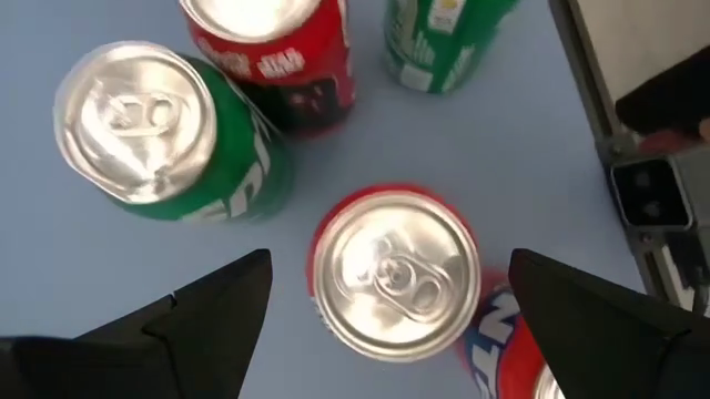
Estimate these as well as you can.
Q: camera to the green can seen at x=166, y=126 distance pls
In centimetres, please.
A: 11.6
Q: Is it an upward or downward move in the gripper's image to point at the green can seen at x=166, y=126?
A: up
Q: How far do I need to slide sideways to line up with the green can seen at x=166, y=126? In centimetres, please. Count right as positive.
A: -7.2
